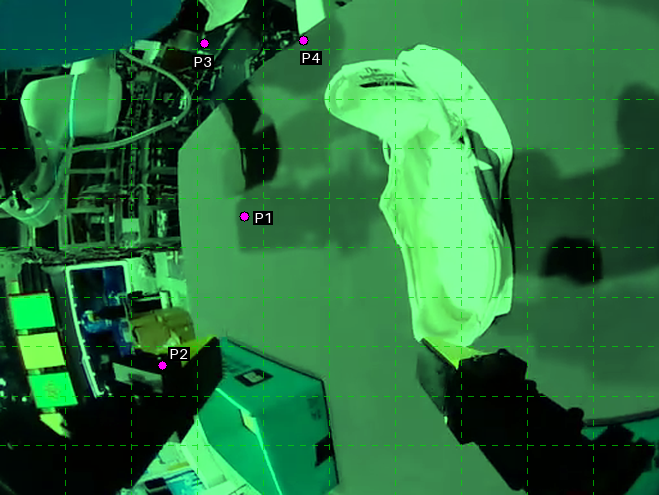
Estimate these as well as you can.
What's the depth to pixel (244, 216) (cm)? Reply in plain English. Pixel (244, 216) lies at roughly 52.8 cm from the camera.
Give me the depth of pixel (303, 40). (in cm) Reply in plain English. The range from the camera to pixel (303, 40) is 37.9 cm.
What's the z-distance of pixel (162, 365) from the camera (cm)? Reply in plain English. The distance between the lens and pixel (162, 365) is 6.8 cm.
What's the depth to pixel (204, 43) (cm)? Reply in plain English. Pixel (204, 43) sits 249.9 cm from the camera.
